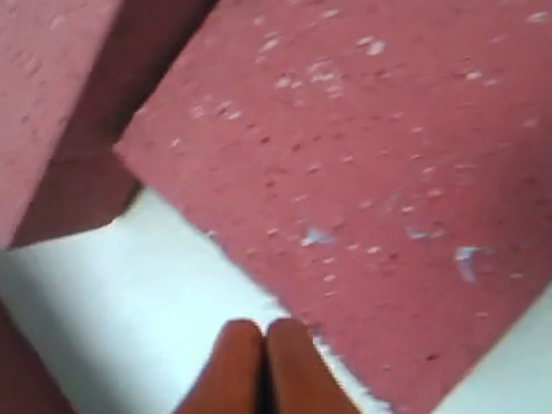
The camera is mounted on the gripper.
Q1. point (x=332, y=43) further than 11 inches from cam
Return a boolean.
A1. false

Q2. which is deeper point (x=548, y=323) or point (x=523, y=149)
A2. point (x=548, y=323)

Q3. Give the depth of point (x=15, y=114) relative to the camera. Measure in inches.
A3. 8.0

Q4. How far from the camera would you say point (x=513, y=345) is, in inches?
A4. 8.5

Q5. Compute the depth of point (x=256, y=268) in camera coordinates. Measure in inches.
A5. 7.5

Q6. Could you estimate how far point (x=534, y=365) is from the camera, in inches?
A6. 8.4

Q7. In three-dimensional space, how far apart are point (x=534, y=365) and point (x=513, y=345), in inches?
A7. 0.3

